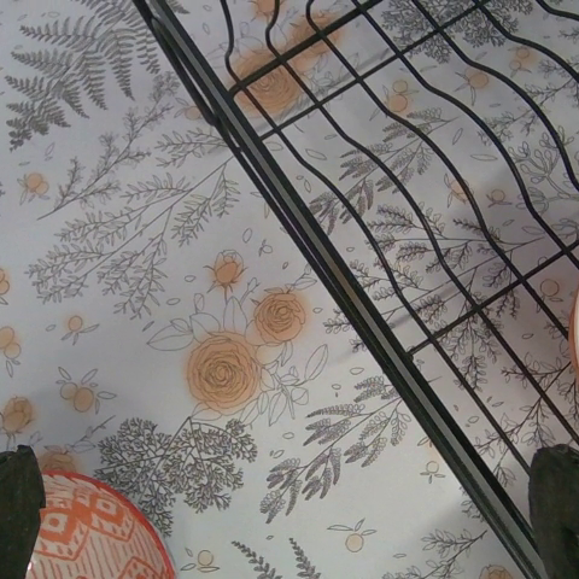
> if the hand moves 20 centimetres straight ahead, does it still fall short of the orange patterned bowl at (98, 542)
no
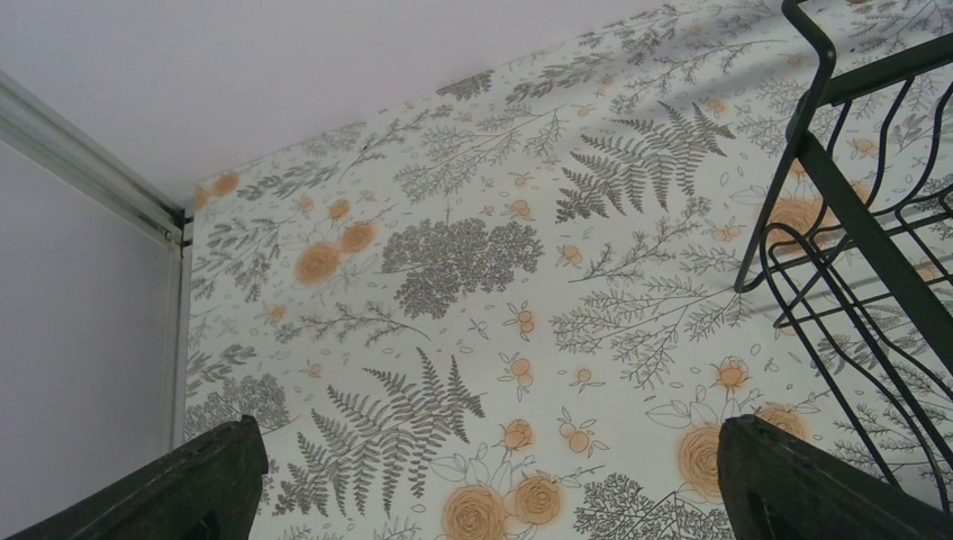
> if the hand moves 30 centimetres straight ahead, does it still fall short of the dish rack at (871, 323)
no
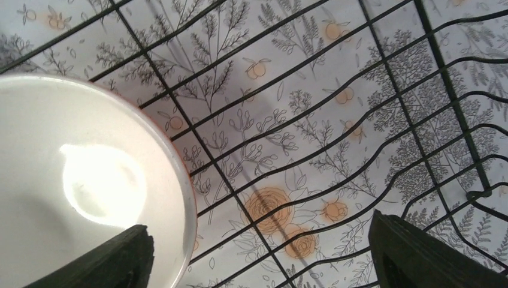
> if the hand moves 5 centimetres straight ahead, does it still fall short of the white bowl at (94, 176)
yes
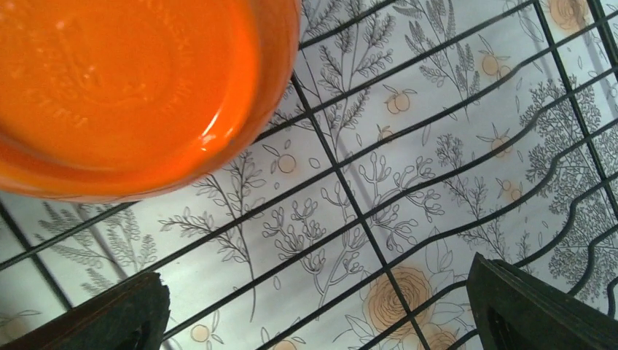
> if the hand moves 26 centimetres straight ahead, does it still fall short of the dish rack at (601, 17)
no
